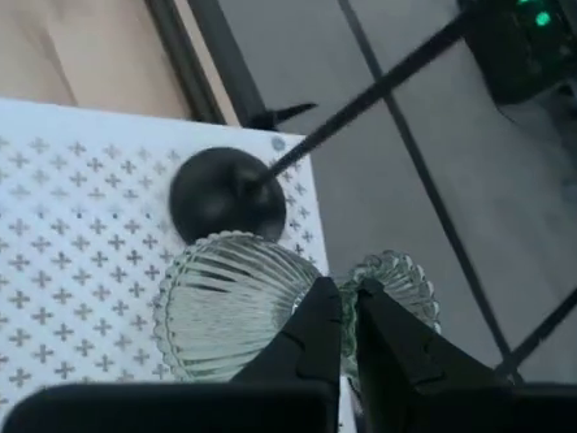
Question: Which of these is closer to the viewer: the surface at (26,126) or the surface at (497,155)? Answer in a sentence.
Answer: Pretty sure it's the surface at (26,126).

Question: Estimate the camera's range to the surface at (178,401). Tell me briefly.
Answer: Somewhere near 4 centimetres.

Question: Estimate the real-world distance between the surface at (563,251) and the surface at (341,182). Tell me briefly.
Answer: ~154 centimetres

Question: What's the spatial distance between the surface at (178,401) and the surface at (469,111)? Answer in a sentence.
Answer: They're about 249 centimetres apart.

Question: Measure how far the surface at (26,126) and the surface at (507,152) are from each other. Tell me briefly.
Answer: Roughly 252 centimetres.

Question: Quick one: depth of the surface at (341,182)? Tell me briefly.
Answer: Estimated at 164 centimetres.

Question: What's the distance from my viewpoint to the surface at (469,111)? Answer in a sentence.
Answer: The surface at (469,111) sits about 225 centimetres away.

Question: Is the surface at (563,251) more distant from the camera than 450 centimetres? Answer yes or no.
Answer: no

